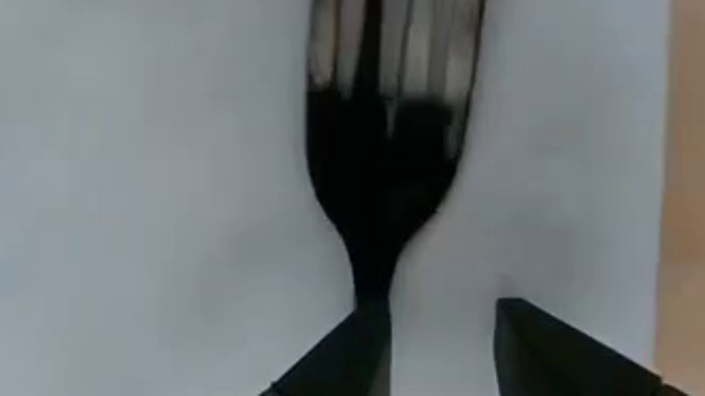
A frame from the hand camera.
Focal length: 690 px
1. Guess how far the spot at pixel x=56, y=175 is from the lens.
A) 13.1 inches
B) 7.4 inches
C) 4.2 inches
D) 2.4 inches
C
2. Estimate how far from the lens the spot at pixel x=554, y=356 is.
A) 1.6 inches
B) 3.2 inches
B
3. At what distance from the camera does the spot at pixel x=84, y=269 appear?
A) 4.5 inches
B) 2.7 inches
A
